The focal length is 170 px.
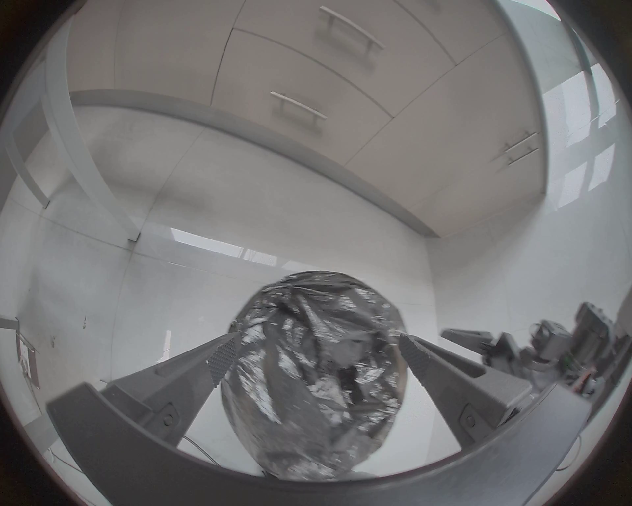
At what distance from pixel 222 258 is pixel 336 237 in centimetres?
36.1

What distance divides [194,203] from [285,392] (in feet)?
1.432

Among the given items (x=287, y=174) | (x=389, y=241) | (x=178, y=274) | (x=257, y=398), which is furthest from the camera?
(x=389, y=241)

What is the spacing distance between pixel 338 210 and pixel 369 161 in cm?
20.6

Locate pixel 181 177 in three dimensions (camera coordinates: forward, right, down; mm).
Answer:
(350, -354, -200)

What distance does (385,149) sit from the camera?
45.4cm

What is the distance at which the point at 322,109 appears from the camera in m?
0.359

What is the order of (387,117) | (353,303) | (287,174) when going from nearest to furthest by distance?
(353,303) → (387,117) → (287,174)

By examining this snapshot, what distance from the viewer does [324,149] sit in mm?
480

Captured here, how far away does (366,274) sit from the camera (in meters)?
0.596

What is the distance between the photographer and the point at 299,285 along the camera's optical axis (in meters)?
0.150

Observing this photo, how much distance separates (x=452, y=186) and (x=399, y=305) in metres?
0.535

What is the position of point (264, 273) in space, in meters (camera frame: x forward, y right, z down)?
(0.406, -0.127, 0.048)

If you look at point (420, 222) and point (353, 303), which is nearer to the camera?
point (353, 303)

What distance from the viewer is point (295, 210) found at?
1.679 feet

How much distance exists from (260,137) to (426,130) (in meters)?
0.518

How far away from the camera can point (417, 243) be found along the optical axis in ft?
3.030

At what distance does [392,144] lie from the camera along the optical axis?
432 millimetres

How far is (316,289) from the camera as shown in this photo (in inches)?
6.14

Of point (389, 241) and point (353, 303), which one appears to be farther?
point (389, 241)

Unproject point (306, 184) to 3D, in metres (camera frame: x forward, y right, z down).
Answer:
(0.573, -0.033, -0.241)

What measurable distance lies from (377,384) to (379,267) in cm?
50.1

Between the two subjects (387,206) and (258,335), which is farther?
(387,206)
